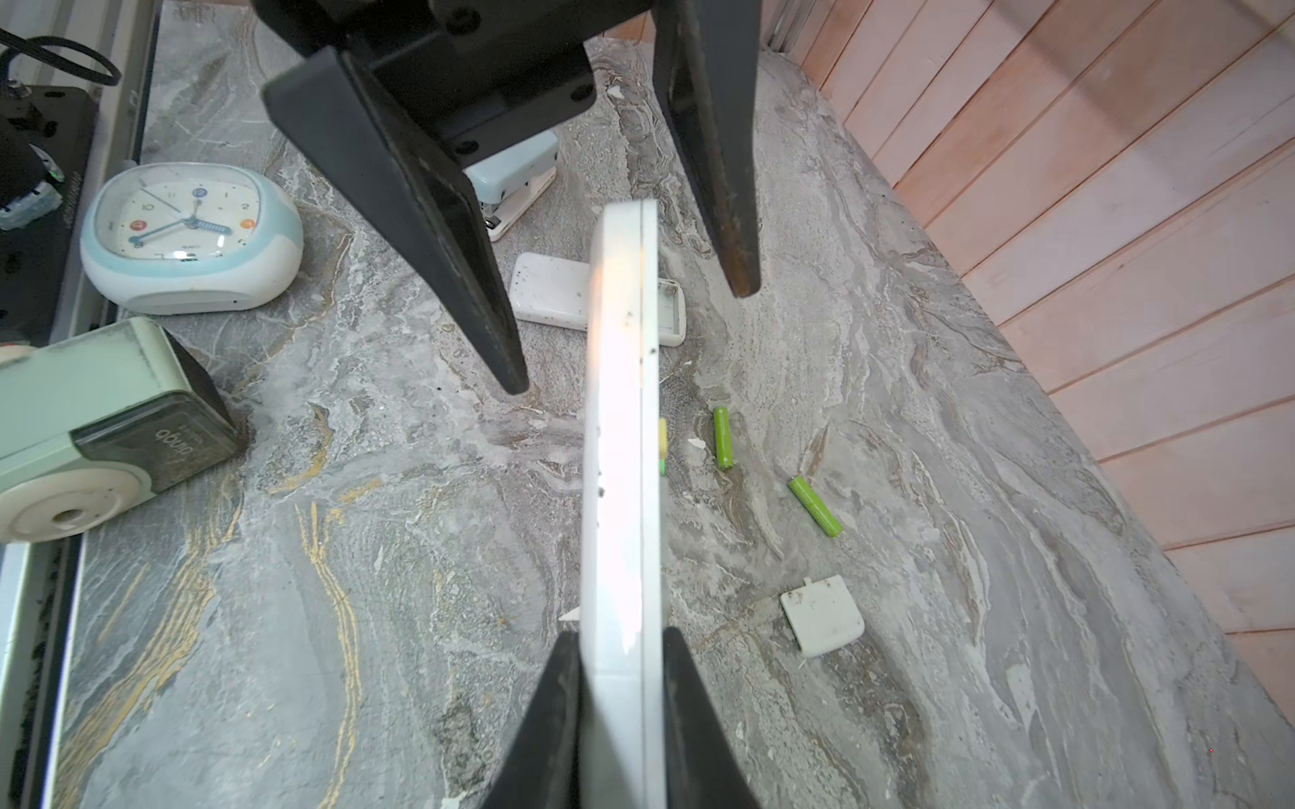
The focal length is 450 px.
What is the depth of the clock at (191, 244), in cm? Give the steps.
Actual size ≈ 9.1 cm
Edges: (188, 163), (194, 312)
Size in pixels = √((194 − 188)² + (312 − 163)²) = 149 px
Distance from the camera = focal length × actual size / size in pixels = 450 × 9.1 / 149 = 27.5 cm
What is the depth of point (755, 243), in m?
0.115
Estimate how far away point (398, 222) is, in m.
0.103
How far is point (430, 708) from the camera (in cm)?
21.9
